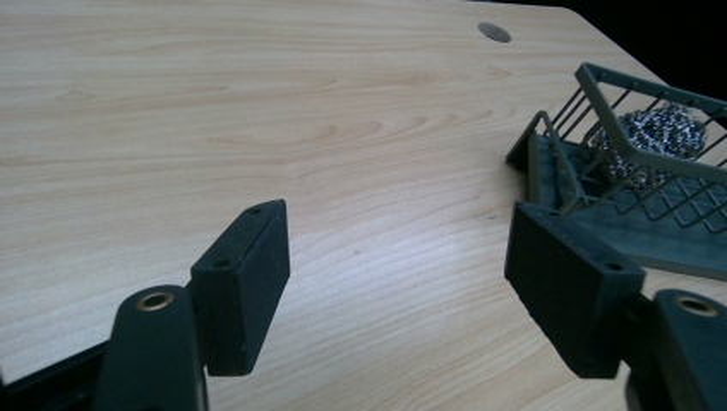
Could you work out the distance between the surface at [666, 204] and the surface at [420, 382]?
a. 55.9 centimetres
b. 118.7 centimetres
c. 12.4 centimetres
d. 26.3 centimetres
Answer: d. 26.3 centimetres
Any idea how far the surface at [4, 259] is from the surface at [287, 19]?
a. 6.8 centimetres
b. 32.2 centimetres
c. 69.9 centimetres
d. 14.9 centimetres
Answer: b. 32.2 centimetres
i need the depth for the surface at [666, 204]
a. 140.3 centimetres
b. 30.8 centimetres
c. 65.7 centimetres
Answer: b. 30.8 centimetres
